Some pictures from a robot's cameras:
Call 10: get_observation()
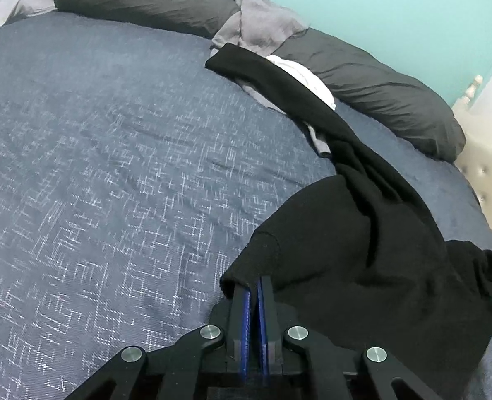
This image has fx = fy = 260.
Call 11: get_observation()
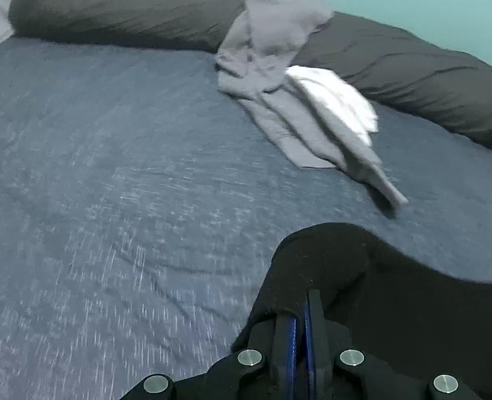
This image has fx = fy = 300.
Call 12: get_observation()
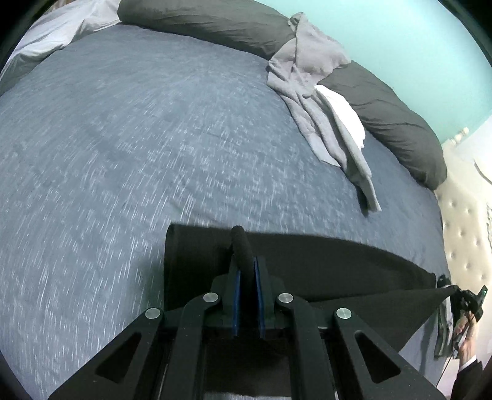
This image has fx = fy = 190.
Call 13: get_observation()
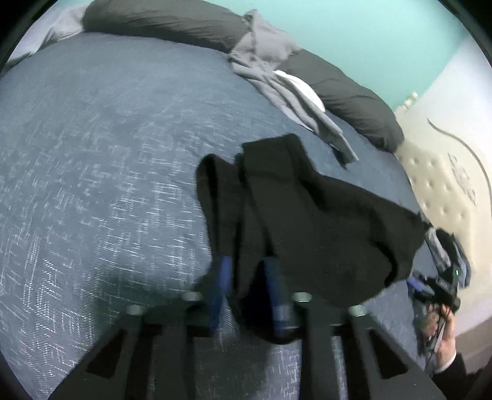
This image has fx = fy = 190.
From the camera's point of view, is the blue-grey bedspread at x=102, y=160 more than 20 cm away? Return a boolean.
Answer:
False
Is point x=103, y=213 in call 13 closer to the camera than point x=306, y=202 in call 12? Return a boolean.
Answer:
True
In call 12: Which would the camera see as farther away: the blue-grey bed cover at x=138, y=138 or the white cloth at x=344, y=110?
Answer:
The white cloth.
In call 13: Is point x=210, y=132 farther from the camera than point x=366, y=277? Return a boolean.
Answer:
True
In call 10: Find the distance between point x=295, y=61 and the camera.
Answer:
70.6 cm.
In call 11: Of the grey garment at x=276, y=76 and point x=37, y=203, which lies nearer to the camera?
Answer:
Point x=37, y=203.
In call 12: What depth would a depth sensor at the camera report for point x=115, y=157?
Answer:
18.8 cm.
